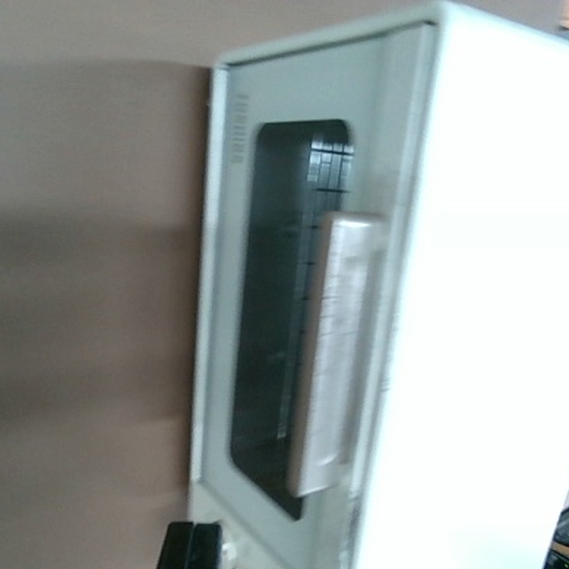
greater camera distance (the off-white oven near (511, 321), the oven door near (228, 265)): oven door
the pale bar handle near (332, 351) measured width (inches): 1.0
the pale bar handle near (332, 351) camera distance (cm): 25.5
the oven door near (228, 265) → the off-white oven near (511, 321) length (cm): 17.2
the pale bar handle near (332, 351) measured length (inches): 5.2
